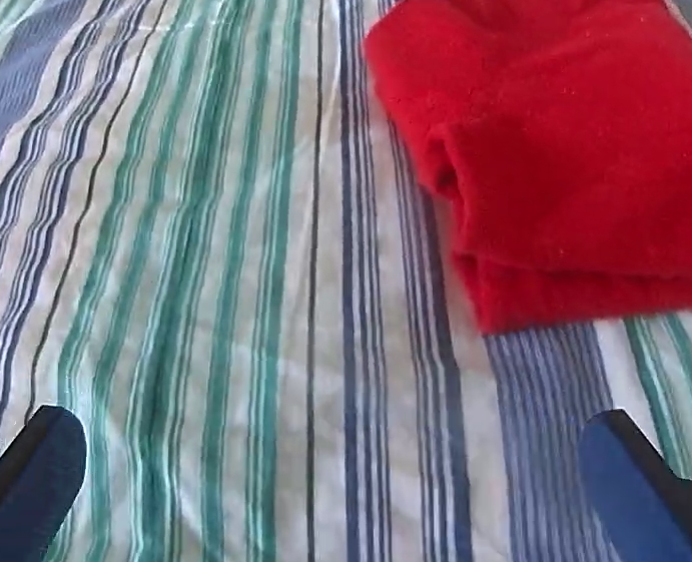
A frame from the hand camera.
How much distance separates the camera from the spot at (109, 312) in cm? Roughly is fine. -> 26
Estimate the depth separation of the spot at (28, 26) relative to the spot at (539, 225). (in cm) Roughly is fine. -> 16
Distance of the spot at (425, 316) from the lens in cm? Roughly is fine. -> 26
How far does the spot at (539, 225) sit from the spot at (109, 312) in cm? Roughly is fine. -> 19
